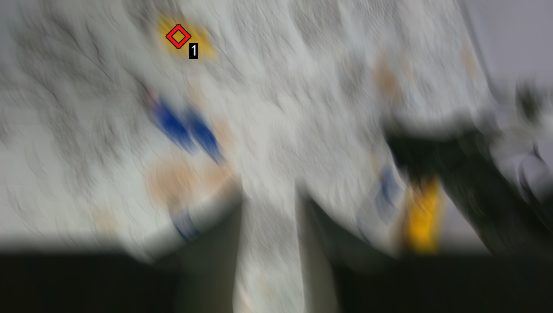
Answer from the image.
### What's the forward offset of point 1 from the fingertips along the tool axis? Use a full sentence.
The axial distance from the jaws to point 1 is 92 mm.

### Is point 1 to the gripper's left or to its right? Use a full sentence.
In the photo, point 1 is found to the left of the gripper.

